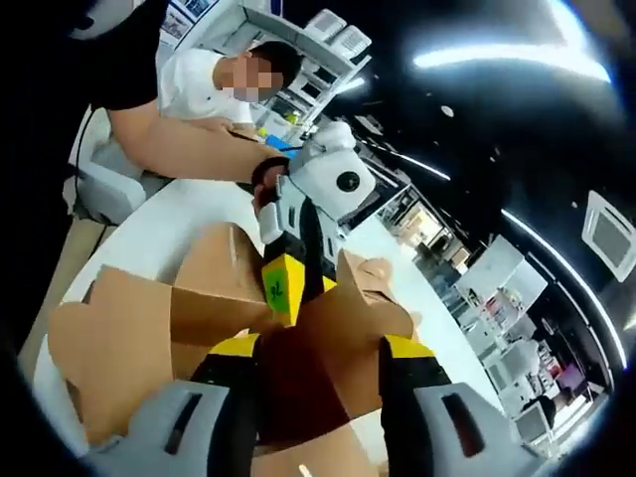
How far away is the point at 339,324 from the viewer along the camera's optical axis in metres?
0.123

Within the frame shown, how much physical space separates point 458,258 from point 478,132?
10.957 ft

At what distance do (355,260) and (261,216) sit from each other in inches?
7.22

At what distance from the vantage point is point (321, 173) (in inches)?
7.40

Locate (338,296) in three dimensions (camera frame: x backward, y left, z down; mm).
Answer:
(-133, -11, 37)

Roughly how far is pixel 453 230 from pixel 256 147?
17.977 feet

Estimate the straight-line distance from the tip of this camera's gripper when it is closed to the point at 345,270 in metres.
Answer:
0.166

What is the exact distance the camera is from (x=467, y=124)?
212.4 cm

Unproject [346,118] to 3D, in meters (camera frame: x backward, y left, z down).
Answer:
(-4.887, -0.658, -3.208)

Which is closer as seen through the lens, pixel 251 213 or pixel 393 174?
pixel 251 213

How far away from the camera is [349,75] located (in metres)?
1.494

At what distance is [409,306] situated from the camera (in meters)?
0.569

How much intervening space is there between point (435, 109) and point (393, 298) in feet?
11.511

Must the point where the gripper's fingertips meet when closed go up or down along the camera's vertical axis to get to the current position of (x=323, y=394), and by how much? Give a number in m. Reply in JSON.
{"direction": "down", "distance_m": 0.038}

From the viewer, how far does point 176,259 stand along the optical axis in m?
0.197

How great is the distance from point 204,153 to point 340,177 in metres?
0.183

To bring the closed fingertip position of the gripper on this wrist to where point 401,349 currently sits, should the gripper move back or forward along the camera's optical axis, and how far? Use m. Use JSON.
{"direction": "back", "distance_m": 0.039}

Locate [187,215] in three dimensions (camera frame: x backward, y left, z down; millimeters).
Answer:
(-263, 199, -36)

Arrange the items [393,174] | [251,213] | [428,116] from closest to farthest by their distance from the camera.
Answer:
[251,213]
[393,174]
[428,116]

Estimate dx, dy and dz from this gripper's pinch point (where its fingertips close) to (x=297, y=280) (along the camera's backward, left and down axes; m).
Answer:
(-0.015, 0.028, -0.027)

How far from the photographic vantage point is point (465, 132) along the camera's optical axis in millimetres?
2328

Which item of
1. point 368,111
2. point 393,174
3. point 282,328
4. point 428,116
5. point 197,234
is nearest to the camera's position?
point 282,328

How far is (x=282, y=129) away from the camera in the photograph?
1856mm

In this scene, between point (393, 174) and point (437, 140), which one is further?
point (437, 140)

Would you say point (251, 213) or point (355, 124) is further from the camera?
point (355, 124)

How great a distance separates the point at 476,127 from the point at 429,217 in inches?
115.41

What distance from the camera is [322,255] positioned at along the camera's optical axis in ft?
0.625
